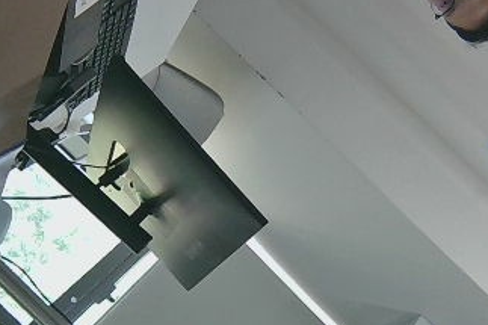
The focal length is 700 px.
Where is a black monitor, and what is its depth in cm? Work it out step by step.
Pixel: (157, 189)
Edges: (92, 125), (219, 263)
Span in the image = sqrt((219 - 92)^2 + (263 - 125)^2) = 188 px
True span: about 31.2 cm
Depth = focal length * true span / span in the image = 700 * 31.2 / 188 = 116.2 cm
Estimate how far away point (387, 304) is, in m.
2.65
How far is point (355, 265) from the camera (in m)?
2.62
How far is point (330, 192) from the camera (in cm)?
247.4
